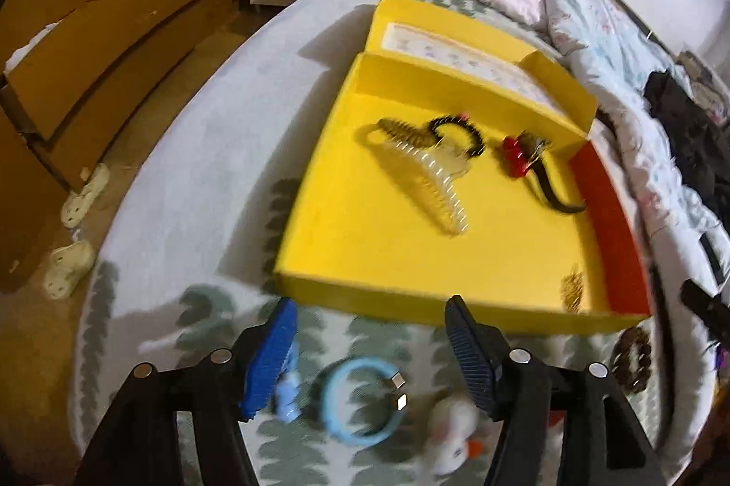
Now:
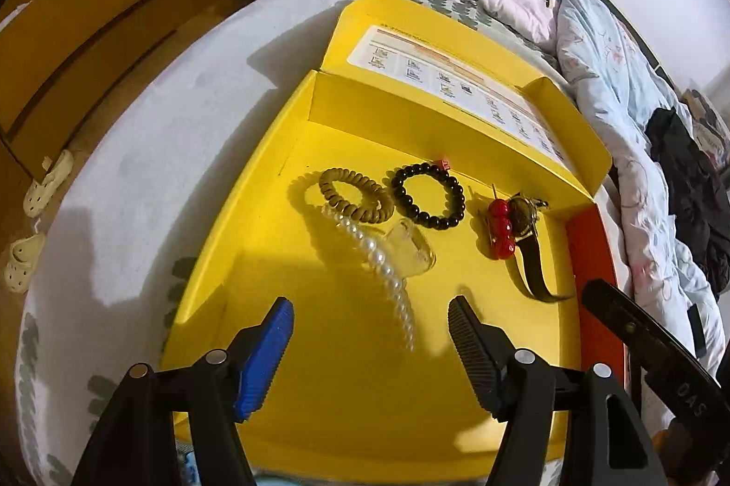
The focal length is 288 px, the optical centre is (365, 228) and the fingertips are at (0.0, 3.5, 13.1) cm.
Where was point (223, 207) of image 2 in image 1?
[317, 143]
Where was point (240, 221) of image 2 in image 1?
[327, 153]
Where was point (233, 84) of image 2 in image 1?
[290, 69]
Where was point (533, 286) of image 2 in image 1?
[547, 198]
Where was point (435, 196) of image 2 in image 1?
[461, 137]
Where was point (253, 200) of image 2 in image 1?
[332, 140]
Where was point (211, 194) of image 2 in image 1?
[296, 140]
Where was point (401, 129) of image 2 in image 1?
[428, 93]
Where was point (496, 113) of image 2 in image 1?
[499, 79]
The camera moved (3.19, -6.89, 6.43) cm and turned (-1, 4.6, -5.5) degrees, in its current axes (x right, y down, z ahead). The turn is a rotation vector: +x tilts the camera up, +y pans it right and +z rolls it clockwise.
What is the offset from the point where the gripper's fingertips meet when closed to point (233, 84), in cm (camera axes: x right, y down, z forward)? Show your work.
Same point in image 1: (290, 69)
Lens distortion: too large to triangulate
Depth by eye ≈ 22.5 cm
Right of the camera ≈ -12.5 cm
Down from the camera ≈ -13.6 cm
Offset = (right, down, depth) - fingertips = (-12.5, -13.6, 22.5) - (0.0, 3.5, 13.1) = (-12.5, -17.1, 9.4) cm
Is that point where the fingertips would close? no
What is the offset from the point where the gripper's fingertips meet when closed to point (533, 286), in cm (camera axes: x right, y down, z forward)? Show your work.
Same point in image 1: (547, 198)
Lens distortion: too large to triangulate
Depth by eye ≈ 21.5 cm
Right of the camera ≈ 14.5 cm
Down from the camera ≈ 5.0 cm
Offset = (right, down, depth) - fingertips = (14.5, 5.0, 21.5) - (0.0, 3.5, 13.1) = (14.5, 1.5, 8.4) cm
Is that point where the fingertips would close? no
